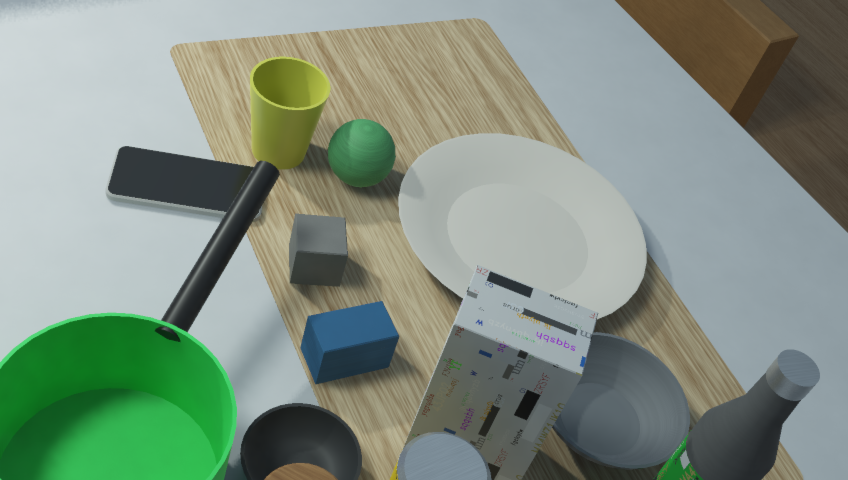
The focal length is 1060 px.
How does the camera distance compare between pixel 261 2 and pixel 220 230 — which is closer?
pixel 220 230

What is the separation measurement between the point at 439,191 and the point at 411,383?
231 mm

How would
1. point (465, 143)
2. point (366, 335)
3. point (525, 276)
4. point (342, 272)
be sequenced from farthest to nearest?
point (465, 143), point (525, 276), point (342, 272), point (366, 335)

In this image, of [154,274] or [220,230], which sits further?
[154,274]

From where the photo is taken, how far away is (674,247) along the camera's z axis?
1.101 metres

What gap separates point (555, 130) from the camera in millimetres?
1184

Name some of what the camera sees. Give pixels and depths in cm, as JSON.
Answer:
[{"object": "box", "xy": [506, 370], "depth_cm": 74.9}, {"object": "ball", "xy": [361, 153], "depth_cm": 100.5}]

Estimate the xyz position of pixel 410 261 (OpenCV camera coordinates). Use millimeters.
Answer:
(-13, 20, 1003)

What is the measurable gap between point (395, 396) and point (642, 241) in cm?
32.0

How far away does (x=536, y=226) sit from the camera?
3.504 ft

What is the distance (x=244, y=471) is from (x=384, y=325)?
17.2 cm

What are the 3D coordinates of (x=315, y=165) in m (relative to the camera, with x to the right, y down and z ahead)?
(-0.109, -0.075, 1.060)

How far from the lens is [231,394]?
29.57 inches

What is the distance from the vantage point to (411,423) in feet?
2.895

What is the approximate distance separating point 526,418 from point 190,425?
0.264m

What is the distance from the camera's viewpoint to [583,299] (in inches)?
39.56

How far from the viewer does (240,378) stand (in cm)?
87.4

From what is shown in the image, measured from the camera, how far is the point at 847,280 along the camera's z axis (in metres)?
1.129
